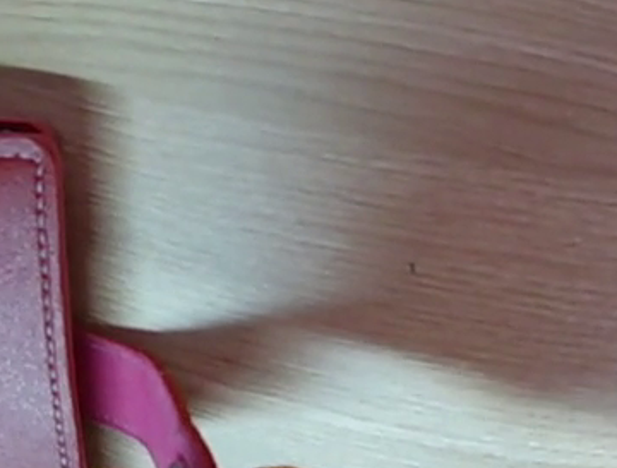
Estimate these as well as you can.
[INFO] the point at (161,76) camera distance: 4.5 inches
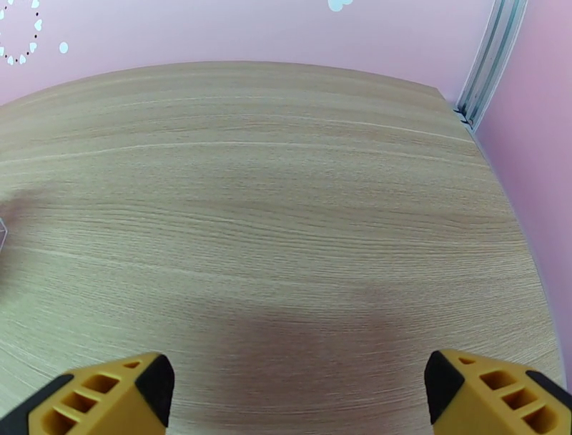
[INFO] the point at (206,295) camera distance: 6.8 inches
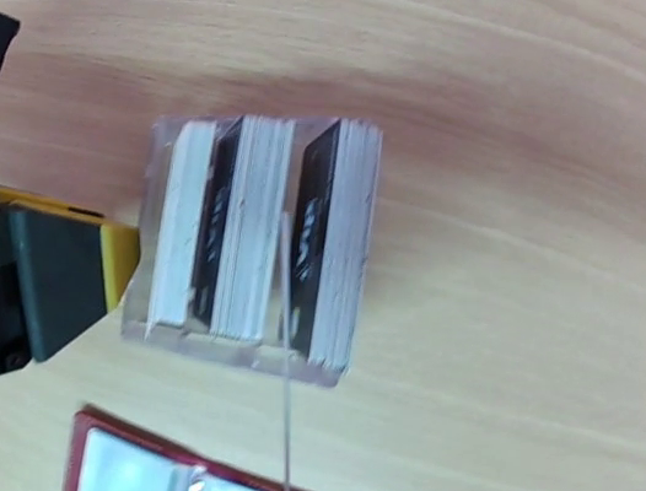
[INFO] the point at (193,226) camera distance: 8.1 inches
